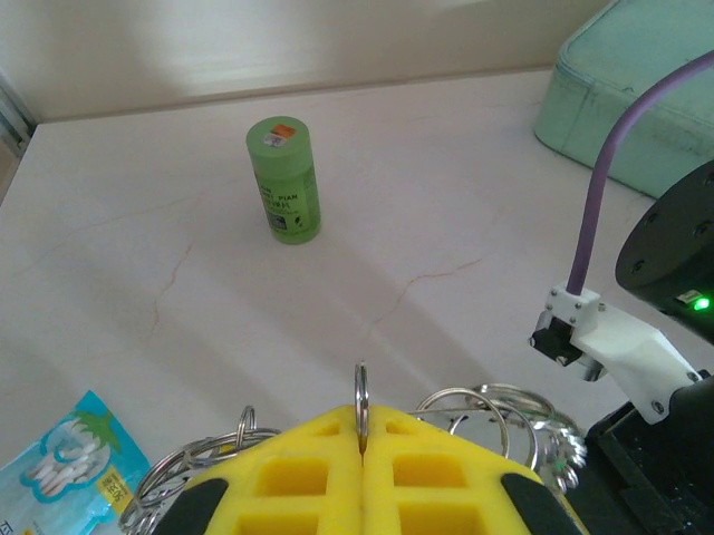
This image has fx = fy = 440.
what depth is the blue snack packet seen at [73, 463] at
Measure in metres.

Approximately 0.286 m.

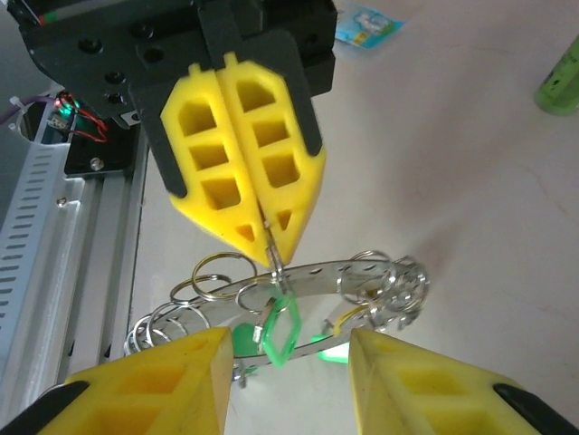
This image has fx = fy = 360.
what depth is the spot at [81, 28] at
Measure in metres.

Approximately 0.104 m.

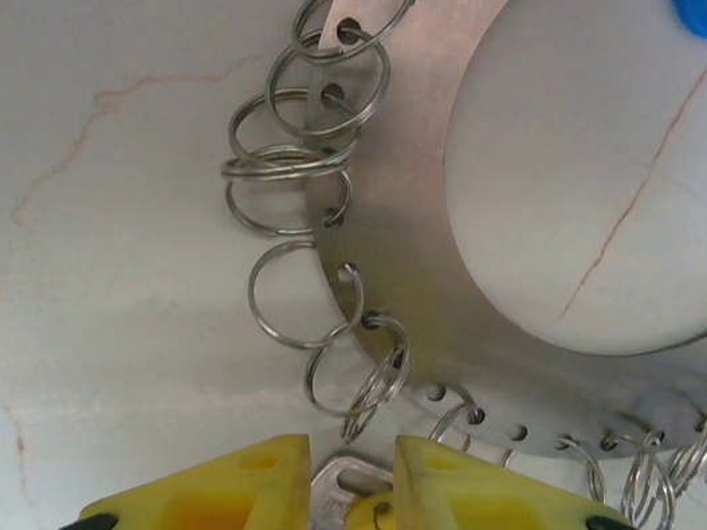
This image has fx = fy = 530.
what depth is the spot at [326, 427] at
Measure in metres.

Approximately 0.118 m.

